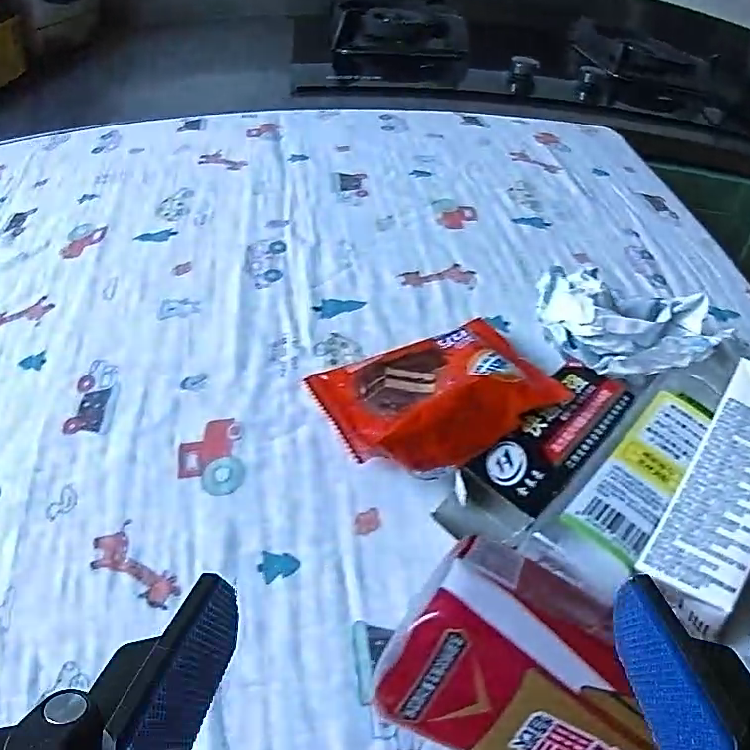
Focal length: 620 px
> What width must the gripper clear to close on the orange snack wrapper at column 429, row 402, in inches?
4.1 in
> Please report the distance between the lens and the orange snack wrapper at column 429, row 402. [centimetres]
28.0 cm
